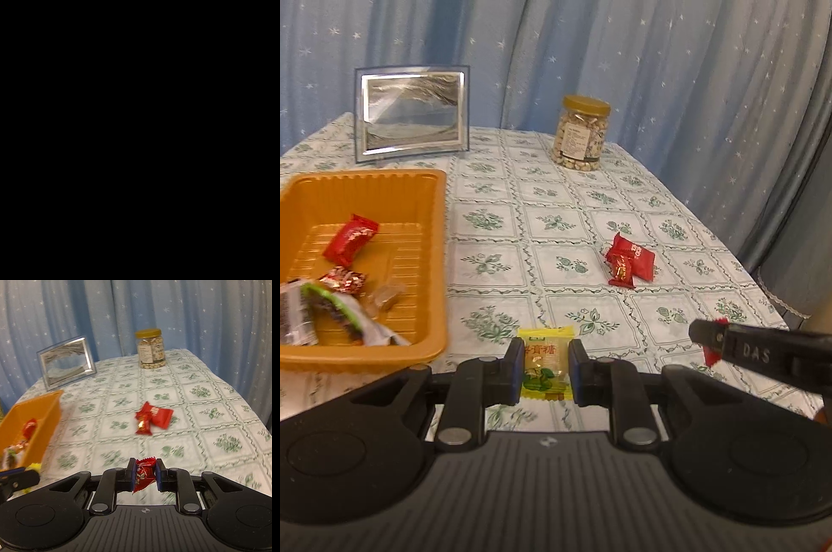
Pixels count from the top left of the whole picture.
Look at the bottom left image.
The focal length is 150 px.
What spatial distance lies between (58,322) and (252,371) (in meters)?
1.265

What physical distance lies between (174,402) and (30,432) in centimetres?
37.8

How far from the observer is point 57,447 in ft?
1.010

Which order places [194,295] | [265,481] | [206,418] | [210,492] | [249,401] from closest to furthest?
[210,492] < [265,481] < [206,418] < [194,295] < [249,401]

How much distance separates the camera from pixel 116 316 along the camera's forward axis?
648mm

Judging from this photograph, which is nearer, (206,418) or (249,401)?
(206,418)

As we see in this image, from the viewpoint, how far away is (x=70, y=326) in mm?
685

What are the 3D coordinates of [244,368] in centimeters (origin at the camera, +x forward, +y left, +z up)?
(80.0, -68.8, 31.9)

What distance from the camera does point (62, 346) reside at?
518 mm

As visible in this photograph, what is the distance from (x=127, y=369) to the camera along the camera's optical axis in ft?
1.911

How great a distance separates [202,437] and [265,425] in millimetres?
1270

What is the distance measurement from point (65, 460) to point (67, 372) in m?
0.400

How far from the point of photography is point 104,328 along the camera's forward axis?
2.179 feet

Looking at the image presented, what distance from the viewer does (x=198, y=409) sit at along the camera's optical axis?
1.058 feet

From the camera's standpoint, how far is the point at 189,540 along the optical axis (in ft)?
0.117

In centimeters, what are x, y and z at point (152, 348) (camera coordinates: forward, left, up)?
(49.8, -5.4, 23.0)

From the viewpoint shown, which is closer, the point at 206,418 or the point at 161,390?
the point at 206,418

